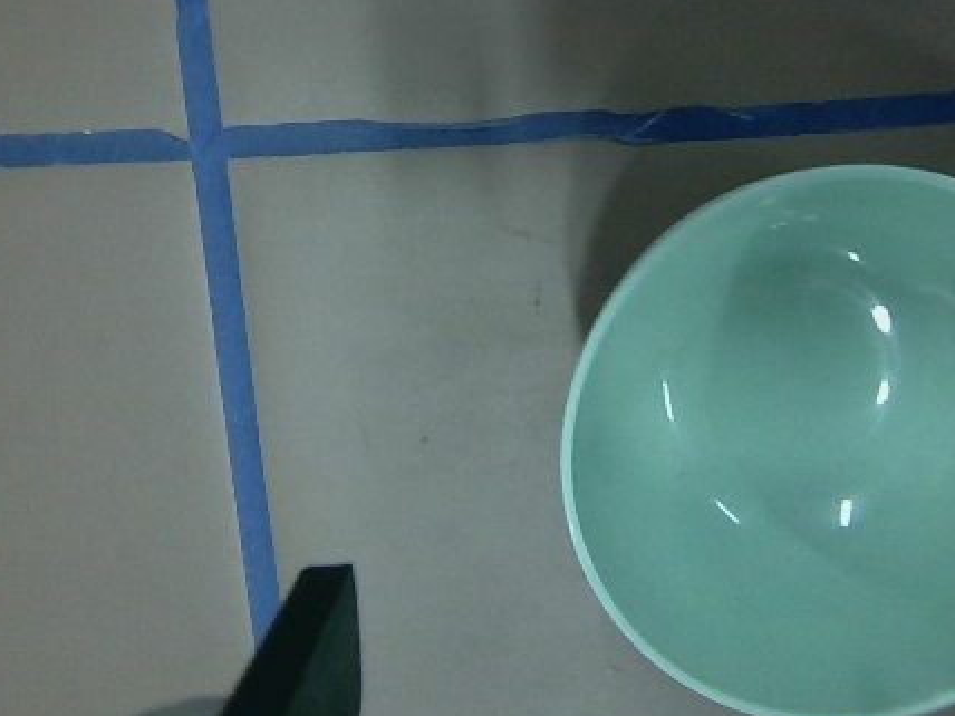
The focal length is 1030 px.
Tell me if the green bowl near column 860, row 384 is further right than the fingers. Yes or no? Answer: Yes.
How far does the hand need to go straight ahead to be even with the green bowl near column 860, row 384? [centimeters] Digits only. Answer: 16.6
